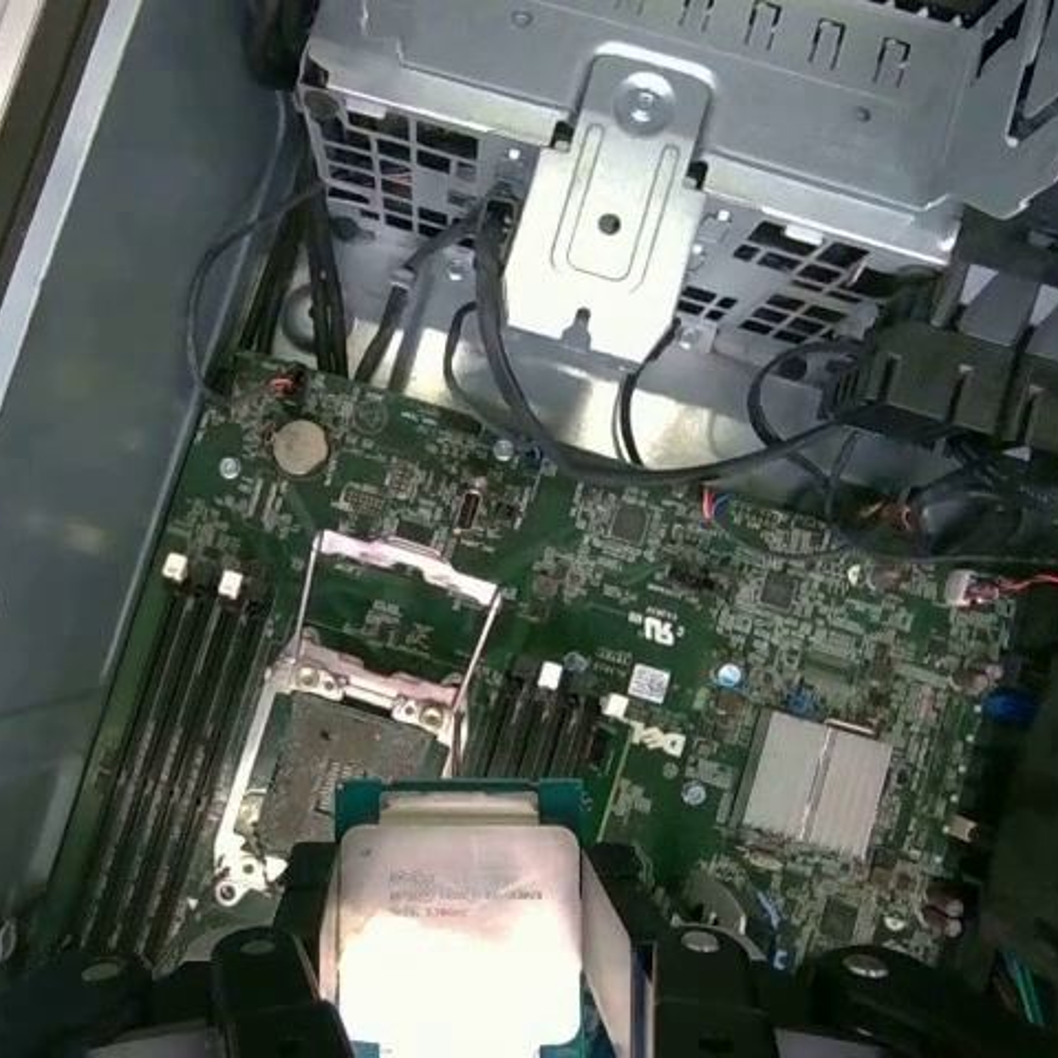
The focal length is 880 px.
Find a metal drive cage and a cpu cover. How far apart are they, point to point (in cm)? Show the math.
Metal drive cage: pixel (660, 155), depth ≈ 24.4 cm
Cpu cover: pixel (422, 560), depth ≈ 31.5 cm
Offset in the image plane ≈ 13.3 cm
Depth offset = 31.5 − 24.4 = 7.1 cm
Total distance = √(offset in the image plane² + depth offset²) = √(13.3² + 7.1²) = 15.1 cm
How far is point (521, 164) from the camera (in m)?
0.258
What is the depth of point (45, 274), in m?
0.177
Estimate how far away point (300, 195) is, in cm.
31.7
